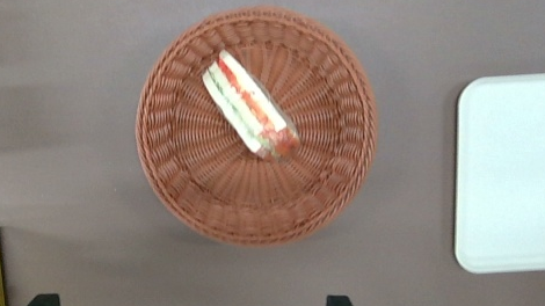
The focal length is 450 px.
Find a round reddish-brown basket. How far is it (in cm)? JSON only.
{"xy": [171, 140], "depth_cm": 59.2}
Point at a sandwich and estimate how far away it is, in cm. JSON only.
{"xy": [251, 103], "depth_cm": 49.7}
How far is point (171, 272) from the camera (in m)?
0.640
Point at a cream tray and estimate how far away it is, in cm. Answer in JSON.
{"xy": [529, 169], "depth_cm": 59.8}
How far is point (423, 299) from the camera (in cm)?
63.6
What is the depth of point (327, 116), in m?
0.582
